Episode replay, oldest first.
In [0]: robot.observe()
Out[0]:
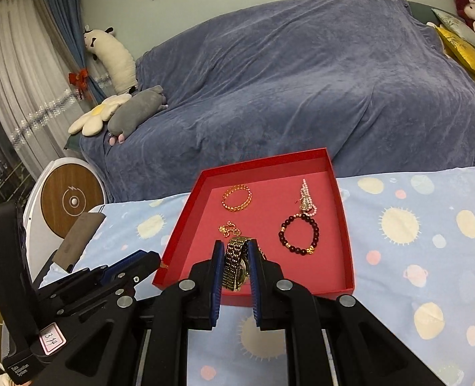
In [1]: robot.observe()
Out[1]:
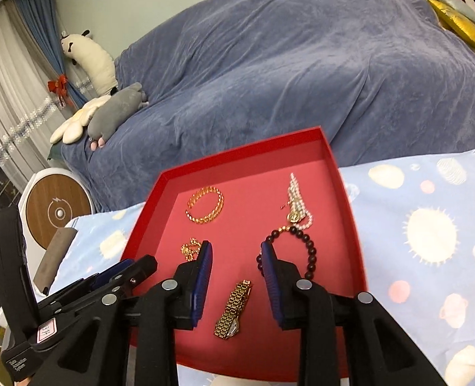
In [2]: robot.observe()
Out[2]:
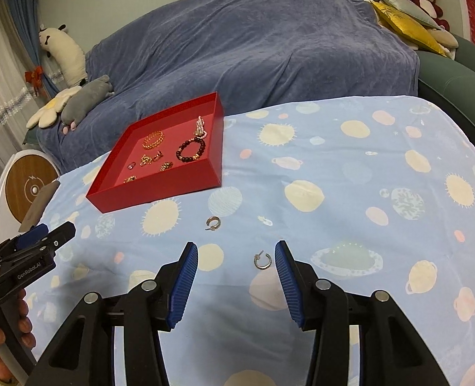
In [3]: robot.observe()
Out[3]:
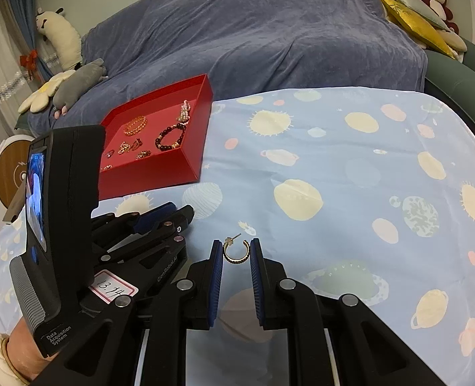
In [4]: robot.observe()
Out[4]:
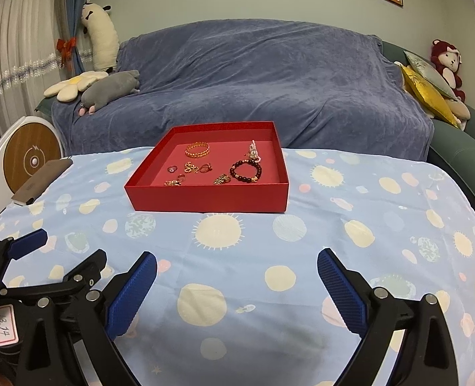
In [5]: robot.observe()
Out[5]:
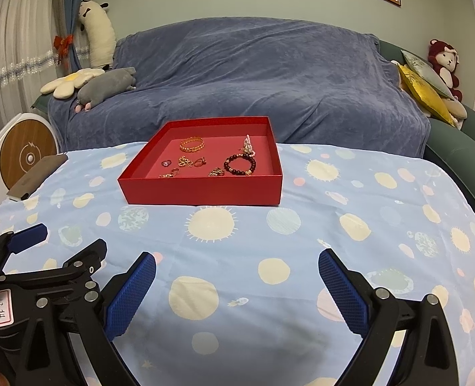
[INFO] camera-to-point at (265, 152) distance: 0.402 meters
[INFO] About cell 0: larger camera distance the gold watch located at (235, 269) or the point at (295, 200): The point at (295, 200)
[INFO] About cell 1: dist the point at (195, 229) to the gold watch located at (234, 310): 0.126 meters
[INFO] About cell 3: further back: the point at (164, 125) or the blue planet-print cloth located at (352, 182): The point at (164, 125)
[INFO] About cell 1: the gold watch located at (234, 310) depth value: 0.161 meters
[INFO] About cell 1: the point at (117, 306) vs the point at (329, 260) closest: The point at (117, 306)
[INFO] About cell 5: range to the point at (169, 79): 1.124 meters
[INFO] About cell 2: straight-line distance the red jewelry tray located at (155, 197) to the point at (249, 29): 1.099 meters
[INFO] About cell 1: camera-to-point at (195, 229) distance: 0.261 meters
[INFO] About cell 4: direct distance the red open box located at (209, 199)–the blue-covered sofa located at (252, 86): 0.913 meters
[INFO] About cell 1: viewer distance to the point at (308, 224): 0.195 meters
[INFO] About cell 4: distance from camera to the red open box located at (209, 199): 0.280 meters
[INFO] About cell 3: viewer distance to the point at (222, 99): 0.734 meters
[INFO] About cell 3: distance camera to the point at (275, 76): 0.670 meters
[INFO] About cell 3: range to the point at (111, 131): 0.383 meters
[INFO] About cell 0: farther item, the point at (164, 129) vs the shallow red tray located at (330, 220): The point at (164, 129)
